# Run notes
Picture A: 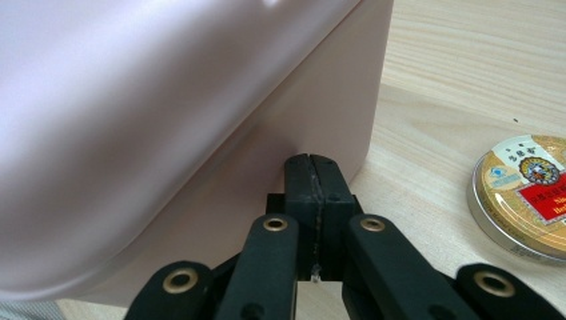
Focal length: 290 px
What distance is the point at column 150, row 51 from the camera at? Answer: Looks like 6.5cm.
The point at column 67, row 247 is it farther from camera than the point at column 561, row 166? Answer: no
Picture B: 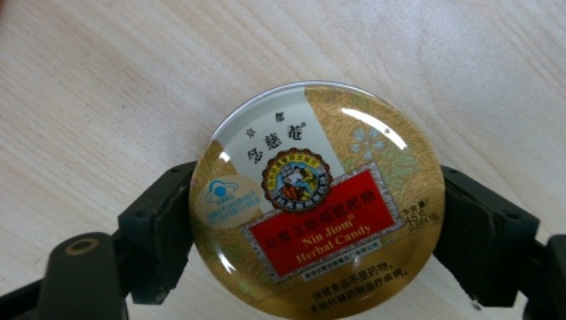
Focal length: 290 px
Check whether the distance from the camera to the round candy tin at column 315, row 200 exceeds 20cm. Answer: no
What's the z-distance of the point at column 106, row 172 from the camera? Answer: Somewhere near 10.2cm.
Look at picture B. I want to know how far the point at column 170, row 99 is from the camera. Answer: Close to 9.5cm.
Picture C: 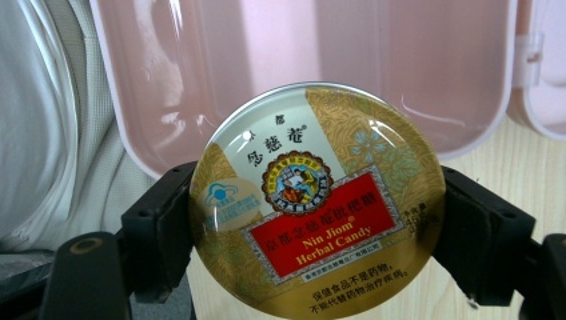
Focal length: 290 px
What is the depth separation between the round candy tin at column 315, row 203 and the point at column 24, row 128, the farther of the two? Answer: My estimate is 18.9cm.
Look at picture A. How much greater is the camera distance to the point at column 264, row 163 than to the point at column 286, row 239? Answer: by 2.3cm
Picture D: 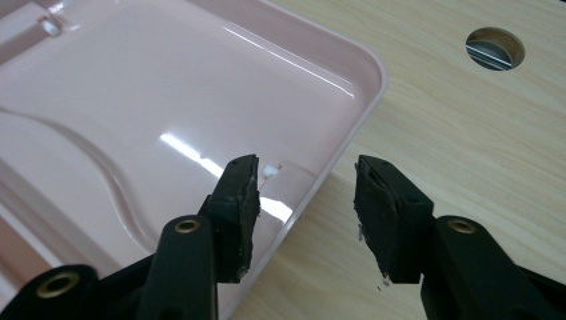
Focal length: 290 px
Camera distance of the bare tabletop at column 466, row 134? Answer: Its depth is about 23.7cm.
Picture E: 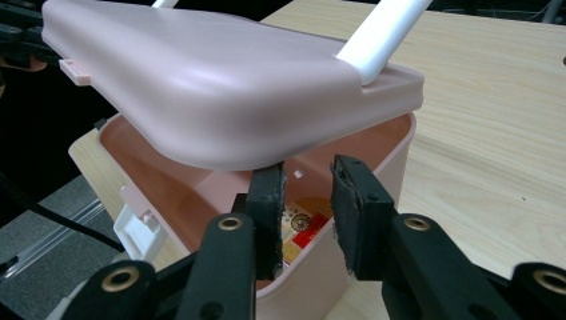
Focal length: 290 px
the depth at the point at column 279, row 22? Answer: It's 62.1cm away.
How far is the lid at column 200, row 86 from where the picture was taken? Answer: Close to 7.4cm.
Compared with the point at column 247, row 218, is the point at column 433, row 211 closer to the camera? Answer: no
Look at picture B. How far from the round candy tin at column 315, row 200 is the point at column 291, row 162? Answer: Best guess: 1.1cm.
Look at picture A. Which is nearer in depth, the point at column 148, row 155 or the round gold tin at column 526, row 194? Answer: It looks like the point at column 148, row 155 is nearer.
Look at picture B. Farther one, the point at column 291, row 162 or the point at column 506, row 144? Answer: Probably the point at column 506, row 144.
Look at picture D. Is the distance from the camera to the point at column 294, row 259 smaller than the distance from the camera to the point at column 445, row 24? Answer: yes
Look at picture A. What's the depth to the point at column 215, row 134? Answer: Looks like 6.4cm.
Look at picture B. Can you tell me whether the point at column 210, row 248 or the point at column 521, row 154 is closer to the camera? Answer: Closer: the point at column 210, row 248
